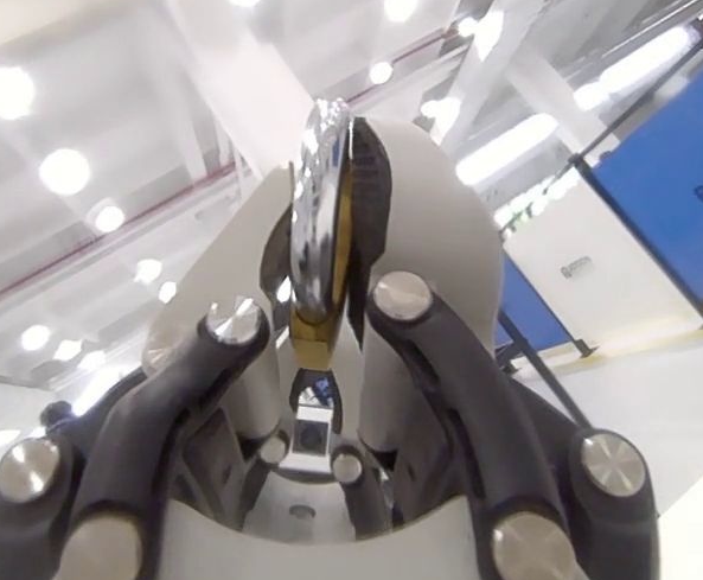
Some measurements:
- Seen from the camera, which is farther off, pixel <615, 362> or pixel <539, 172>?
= pixel <539, 172>
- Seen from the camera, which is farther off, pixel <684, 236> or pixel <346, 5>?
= pixel <346, 5>
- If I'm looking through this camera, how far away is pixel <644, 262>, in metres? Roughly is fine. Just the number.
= 3.4
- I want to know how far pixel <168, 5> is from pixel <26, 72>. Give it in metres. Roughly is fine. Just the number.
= 1.2
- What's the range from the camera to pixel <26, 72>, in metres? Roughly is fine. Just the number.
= 3.9
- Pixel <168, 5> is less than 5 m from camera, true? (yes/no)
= Yes.
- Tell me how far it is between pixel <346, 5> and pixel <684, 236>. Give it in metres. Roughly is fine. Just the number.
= 3.6
